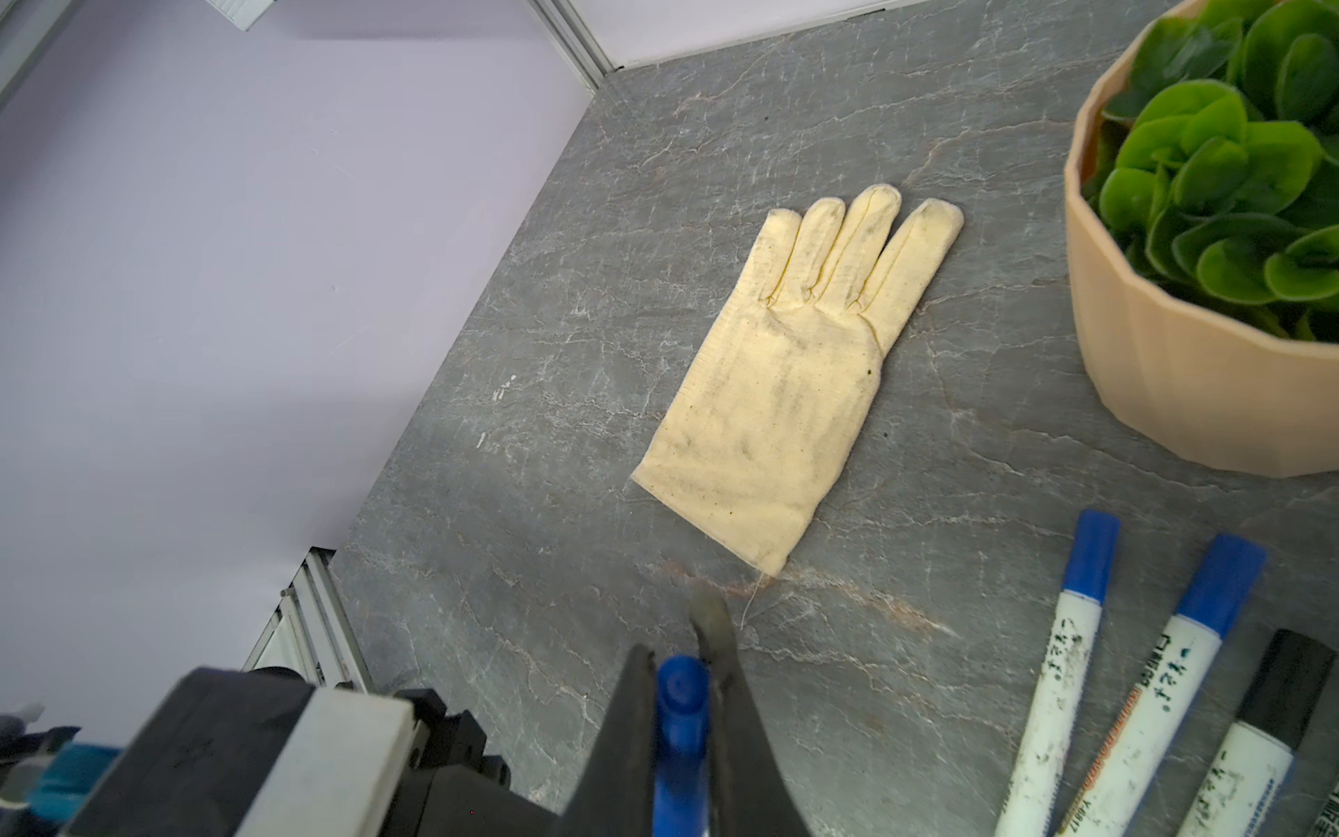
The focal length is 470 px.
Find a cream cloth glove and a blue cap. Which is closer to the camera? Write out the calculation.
Cream cloth glove: pixel (755, 437), depth ≈ 30.5 cm
Blue cap: pixel (1099, 527), depth ≈ 19.7 cm
Comparison: 19.7 < 30.5
Closer to the camera: blue cap
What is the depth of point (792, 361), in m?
0.30
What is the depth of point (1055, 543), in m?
0.21
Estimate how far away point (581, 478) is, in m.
0.39
